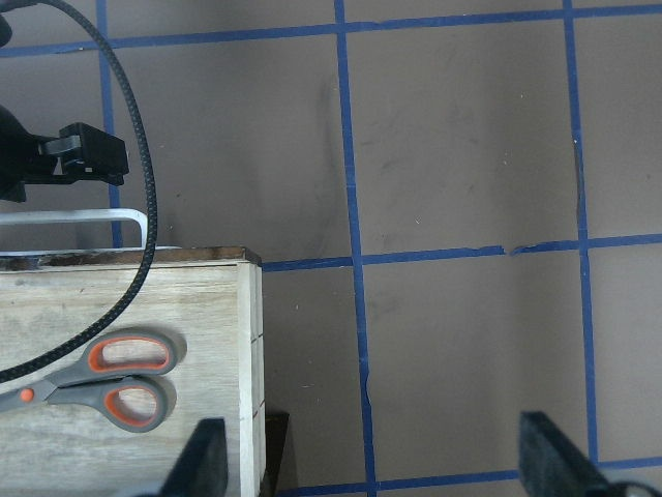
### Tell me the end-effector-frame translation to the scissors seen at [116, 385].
Left: 0.181 metres, down: 0.069 metres, forward: 0.202 metres

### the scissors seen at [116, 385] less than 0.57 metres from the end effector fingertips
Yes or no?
Yes

